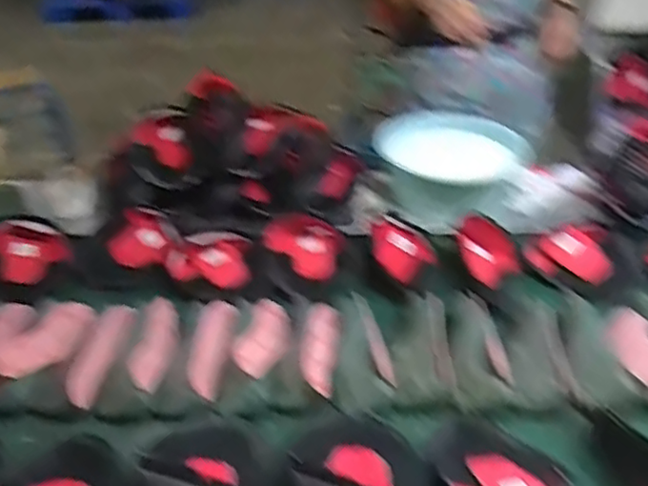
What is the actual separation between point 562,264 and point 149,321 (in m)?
0.769

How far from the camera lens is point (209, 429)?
94.7 cm

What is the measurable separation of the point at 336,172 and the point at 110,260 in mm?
504

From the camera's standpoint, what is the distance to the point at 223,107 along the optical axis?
51.95 inches

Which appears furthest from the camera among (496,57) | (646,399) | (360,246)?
(496,57)

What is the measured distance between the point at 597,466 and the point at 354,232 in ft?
2.048

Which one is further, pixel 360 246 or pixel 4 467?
pixel 360 246

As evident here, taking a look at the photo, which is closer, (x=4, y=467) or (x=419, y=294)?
(x=4, y=467)

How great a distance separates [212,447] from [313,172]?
2.192 ft

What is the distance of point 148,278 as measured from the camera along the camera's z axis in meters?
1.217

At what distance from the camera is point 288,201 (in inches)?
54.02

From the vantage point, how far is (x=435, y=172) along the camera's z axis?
55.06 inches

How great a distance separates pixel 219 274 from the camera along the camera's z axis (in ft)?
4.099

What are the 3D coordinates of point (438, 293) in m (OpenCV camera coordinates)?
(0.202, 0.090, 1.163)

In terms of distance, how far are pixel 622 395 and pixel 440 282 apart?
1.115 feet

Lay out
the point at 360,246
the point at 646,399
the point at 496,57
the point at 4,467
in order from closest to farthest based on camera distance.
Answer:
the point at 4,467
the point at 646,399
the point at 360,246
the point at 496,57

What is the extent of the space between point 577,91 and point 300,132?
29.87 inches

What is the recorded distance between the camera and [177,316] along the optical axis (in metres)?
1.081

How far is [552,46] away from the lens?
1.593 m

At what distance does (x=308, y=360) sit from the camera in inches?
38.48

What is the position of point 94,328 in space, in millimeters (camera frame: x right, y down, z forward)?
(-367, 137, 1039)

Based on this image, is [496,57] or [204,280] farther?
[496,57]

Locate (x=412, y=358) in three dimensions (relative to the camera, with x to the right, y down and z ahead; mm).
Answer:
(138, 182, 1035)
